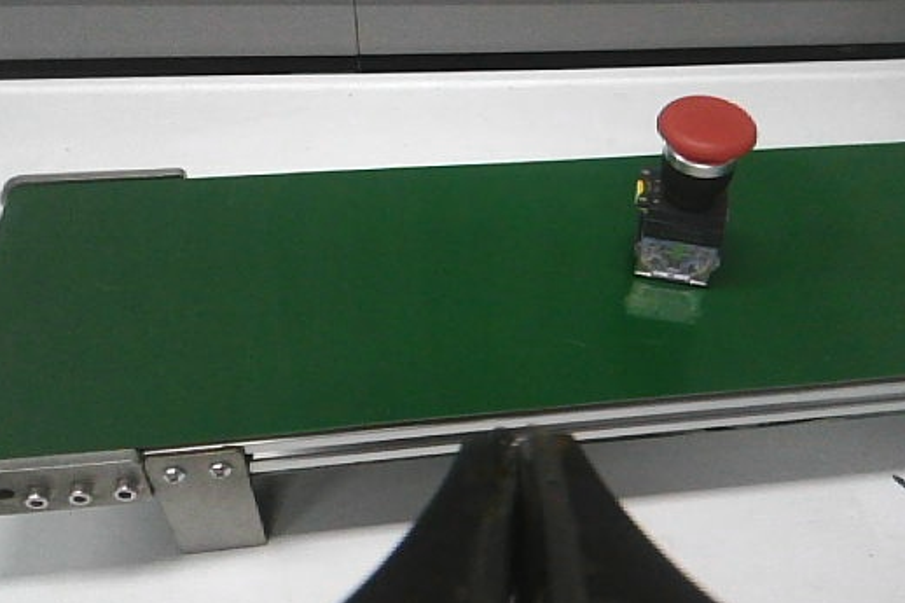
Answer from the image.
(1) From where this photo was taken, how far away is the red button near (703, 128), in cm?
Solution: 33.2 cm
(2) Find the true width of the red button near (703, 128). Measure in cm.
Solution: 3.7 cm
